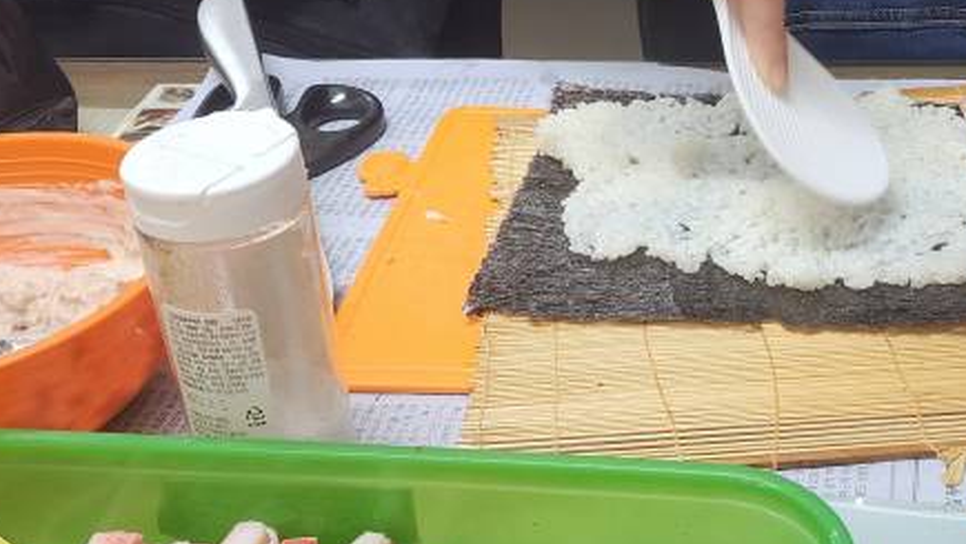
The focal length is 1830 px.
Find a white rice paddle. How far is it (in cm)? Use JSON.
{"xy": [802, 114], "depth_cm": 72.0}
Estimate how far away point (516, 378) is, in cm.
66.7
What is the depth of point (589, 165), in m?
0.761
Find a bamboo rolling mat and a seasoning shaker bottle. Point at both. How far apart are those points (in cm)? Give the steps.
Bamboo rolling mat: at (864, 383), depth ≈ 66.0 cm
Seasoning shaker bottle: at (238, 276), depth ≈ 54.9 cm
Gap in the image plane ≈ 20.2 cm
Depth gap = 66.0 - 54.9 = 11.1 cm
Distance = √(gap in the image plane² + depth gap²) = √(20.2² + 11.1²) = 23.0 cm
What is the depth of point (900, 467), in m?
0.634
